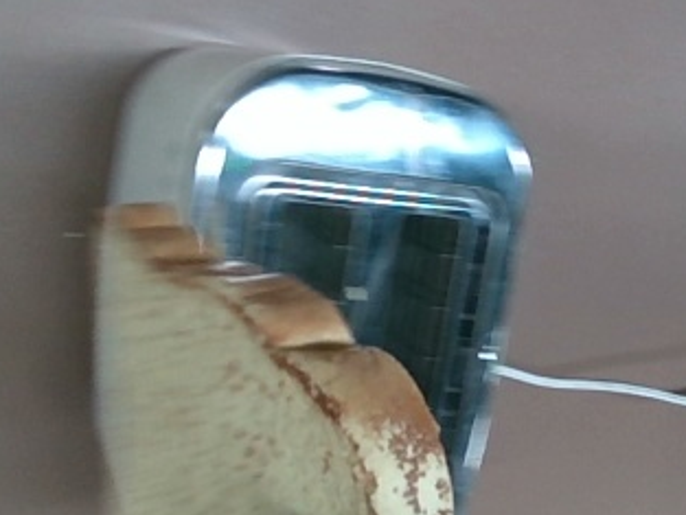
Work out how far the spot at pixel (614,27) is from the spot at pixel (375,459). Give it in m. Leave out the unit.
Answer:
0.516
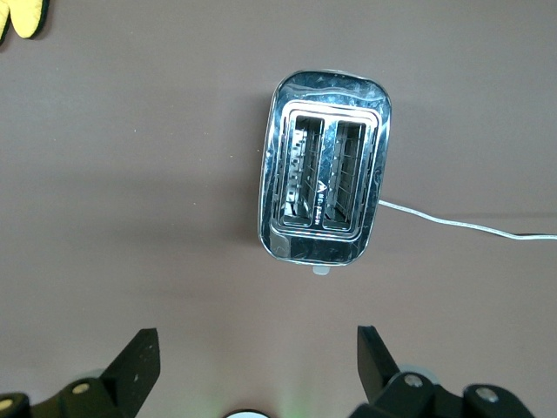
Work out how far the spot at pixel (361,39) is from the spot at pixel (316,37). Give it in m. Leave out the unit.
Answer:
0.076
